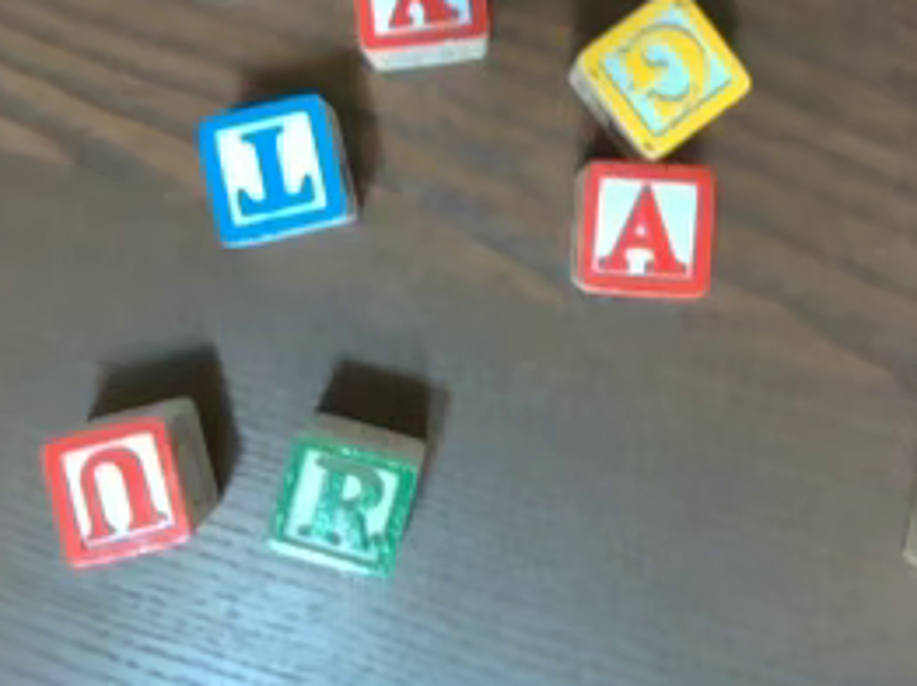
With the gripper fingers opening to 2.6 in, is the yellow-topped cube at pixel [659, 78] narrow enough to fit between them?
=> Yes.
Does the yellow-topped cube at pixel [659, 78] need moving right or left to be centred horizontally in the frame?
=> Left.
